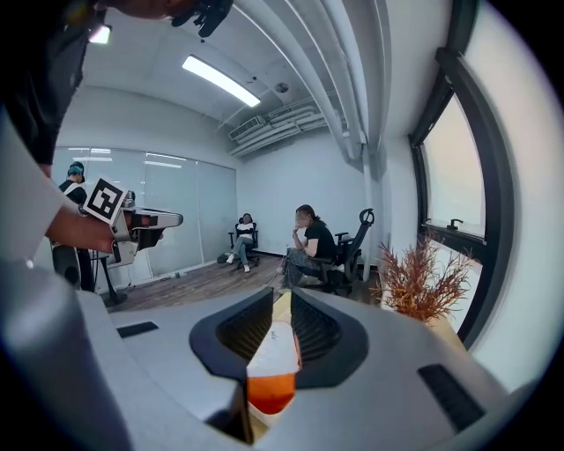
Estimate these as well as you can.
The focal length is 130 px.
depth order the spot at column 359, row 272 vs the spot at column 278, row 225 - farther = spot at column 278, row 225
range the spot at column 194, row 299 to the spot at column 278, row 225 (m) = 2.14
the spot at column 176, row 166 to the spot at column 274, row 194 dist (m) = 2.16
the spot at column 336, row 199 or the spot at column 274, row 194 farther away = spot at column 274, row 194
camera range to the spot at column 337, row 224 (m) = 2.31
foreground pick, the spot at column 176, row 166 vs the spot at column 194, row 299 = spot at column 194, row 299
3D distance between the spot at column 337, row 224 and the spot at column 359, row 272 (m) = 0.92
